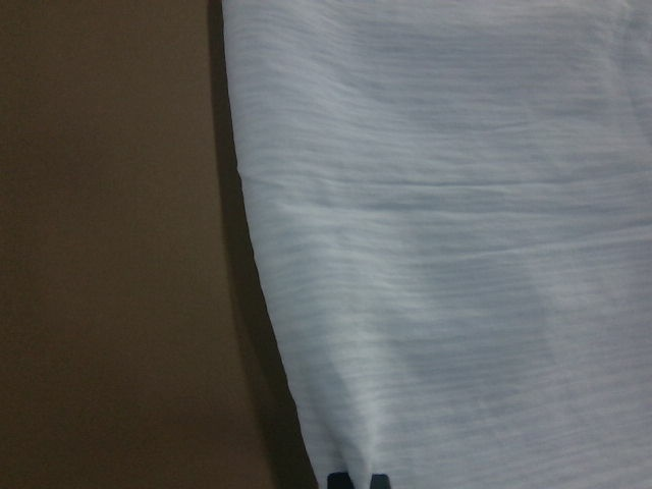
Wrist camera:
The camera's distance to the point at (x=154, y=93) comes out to 0.191 metres.
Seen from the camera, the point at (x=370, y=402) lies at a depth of 0.166 metres.
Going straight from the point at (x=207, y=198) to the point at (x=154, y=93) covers 0.049 metres.
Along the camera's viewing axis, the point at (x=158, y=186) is 0.183 metres out.
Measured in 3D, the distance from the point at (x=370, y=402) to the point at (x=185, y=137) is 0.124 metres.
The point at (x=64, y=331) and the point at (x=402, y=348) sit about 0.121 metres from each other.
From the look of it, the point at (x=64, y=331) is 0.164 metres from the camera.
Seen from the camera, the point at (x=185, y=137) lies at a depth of 0.189 metres.
